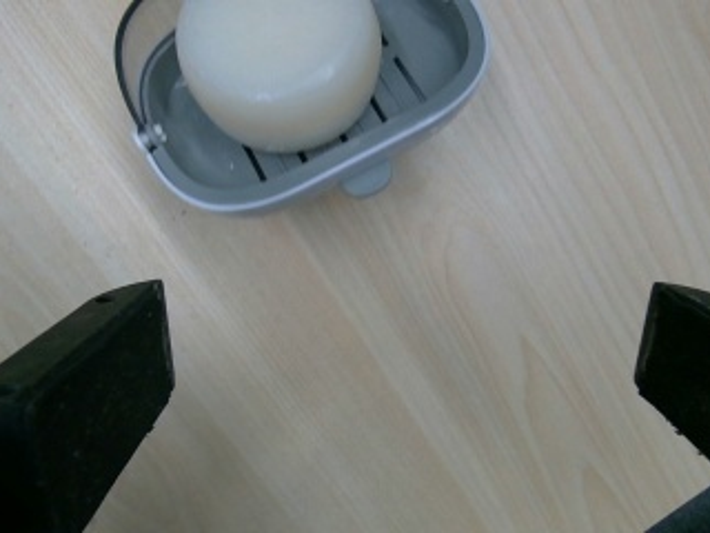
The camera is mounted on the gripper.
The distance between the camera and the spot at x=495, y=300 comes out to 0.24 m.
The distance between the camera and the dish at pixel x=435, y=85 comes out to 0.19 m.
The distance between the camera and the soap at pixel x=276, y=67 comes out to 0.15 m.
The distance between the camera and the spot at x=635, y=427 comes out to 0.26 m.
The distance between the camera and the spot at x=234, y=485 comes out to 0.24 m.
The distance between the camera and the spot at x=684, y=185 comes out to 0.25 m.
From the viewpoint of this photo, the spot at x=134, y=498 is 0.23 m away.
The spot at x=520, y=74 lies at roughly 0.23 m from the camera.
